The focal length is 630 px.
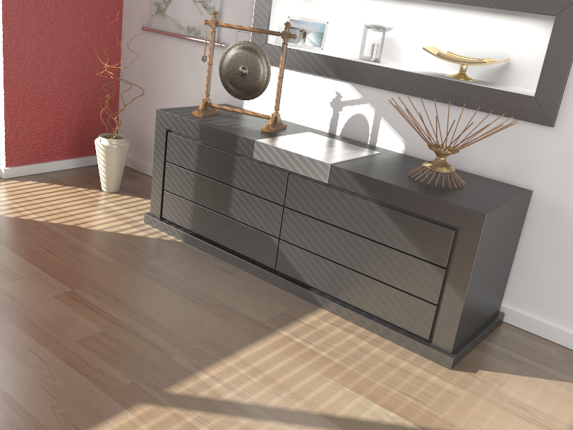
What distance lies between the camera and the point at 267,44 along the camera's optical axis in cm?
326

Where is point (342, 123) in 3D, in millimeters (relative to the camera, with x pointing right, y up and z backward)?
(276, 449, -3092)

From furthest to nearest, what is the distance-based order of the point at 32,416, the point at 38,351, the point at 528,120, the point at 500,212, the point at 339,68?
1. the point at 339,68
2. the point at 528,120
3. the point at 500,212
4. the point at 38,351
5. the point at 32,416

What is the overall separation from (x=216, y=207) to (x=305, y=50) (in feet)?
3.04

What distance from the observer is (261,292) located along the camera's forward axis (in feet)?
8.87

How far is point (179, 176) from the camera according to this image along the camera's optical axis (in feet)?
10.1

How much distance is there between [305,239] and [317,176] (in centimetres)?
28

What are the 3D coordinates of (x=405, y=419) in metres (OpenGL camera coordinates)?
(0.38, -0.65, -2.01)

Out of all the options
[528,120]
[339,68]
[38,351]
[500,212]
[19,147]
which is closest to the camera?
[38,351]

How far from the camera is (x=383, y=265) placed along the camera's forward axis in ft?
8.01

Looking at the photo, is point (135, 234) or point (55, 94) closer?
point (135, 234)

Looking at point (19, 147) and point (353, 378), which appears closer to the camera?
point (353, 378)

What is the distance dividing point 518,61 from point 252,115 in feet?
4.01

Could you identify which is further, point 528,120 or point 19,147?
point 19,147

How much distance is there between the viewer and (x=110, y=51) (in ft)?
13.0

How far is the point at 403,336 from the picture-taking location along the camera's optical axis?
2.42m

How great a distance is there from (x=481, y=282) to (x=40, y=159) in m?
2.72

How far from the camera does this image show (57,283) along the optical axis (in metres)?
2.53

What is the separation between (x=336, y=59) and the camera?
3.02 metres

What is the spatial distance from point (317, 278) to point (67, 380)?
1.11 meters

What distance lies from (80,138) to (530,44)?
2.69 metres

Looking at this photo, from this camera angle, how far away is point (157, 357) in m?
2.14

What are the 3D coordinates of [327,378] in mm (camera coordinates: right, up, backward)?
(140, -564, -2165)
